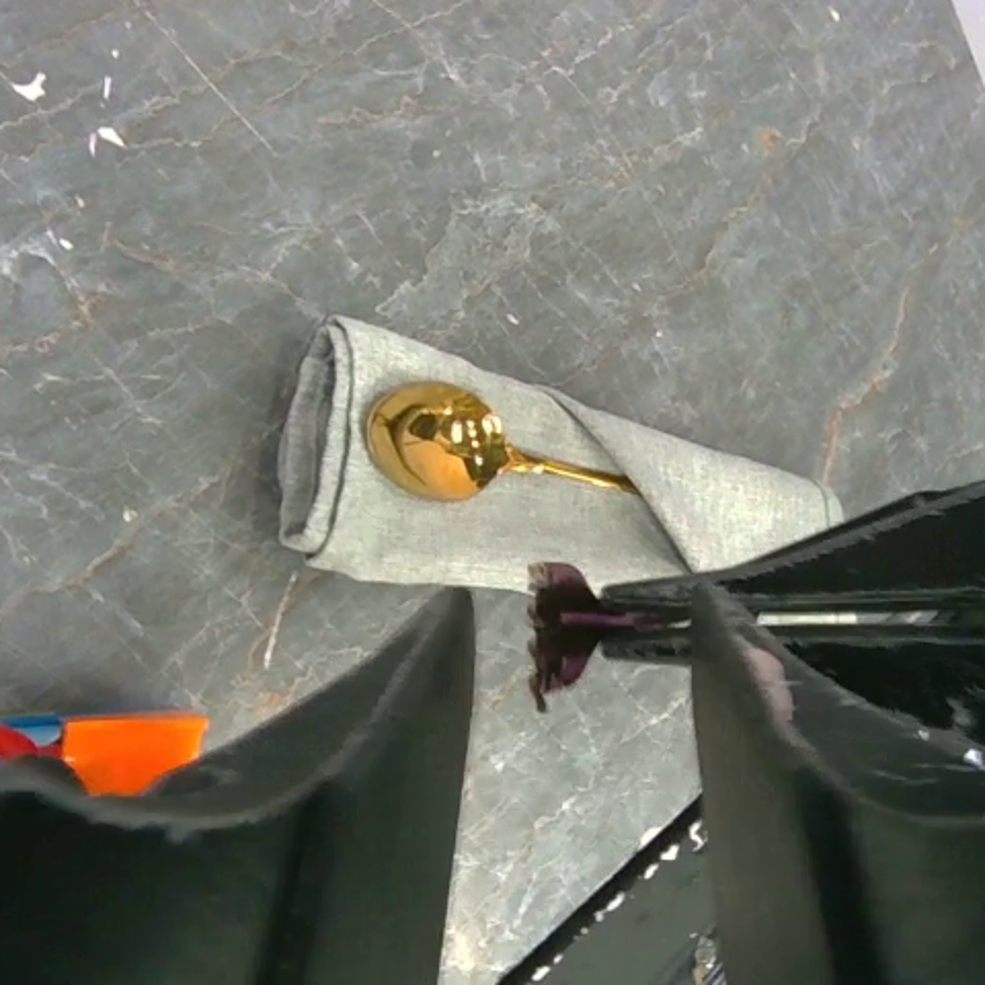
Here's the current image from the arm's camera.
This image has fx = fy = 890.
How far does the hand need to go straight ahead to be even with the cloth at 725,507?
Answer:
168 millimetres.
If the hand keeps moving straight where it points, how far until the fingertips are level with the spoon?
Answer:
128 millimetres.
Is the spoon left or right of the gripper, and by how much?
Answer:
50 millimetres left.
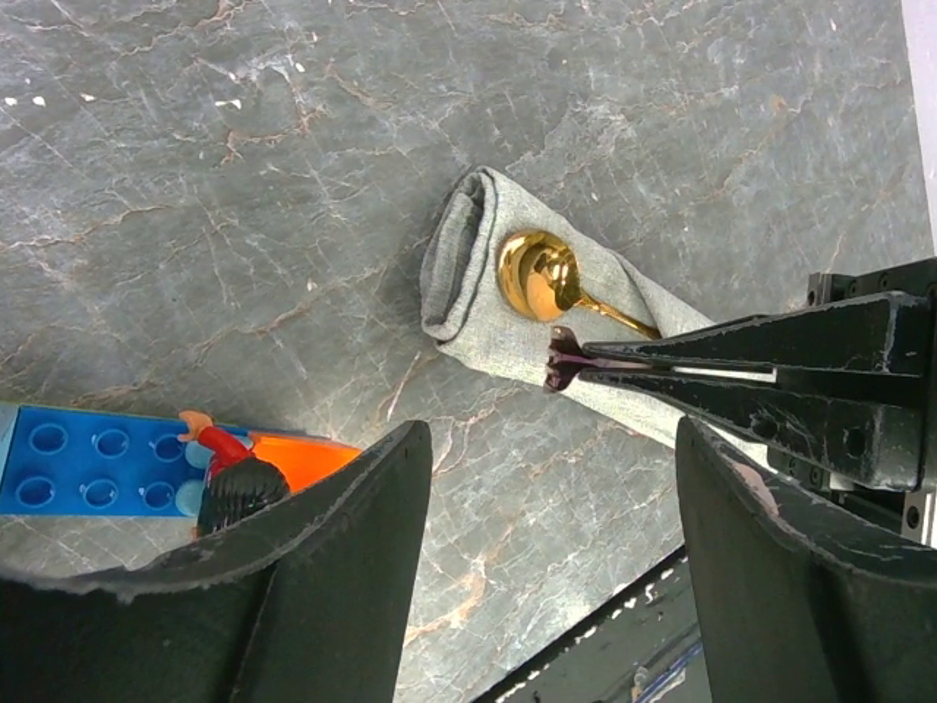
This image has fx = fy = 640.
How far does the hand need to go straight ahead to be even with the spoon?
Answer:
132 millimetres.
If the hand keeps moving straight where it points, how far until the fingertips are level with the cloth at 495,340?
Answer:
109 millimetres.
Is the spoon left or right of the gripper, and by how much?
Answer:
7 millimetres left.
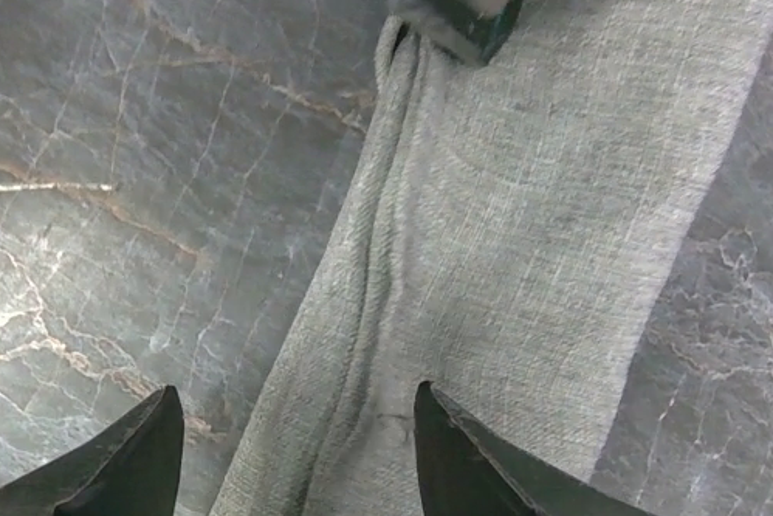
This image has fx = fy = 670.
How far does the hand need to go straight ahead to be even with the cloth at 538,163?
Answer:
51 millimetres.
Is the cloth left or right of the gripper, and by how much?
Answer:
58 millimetres right.
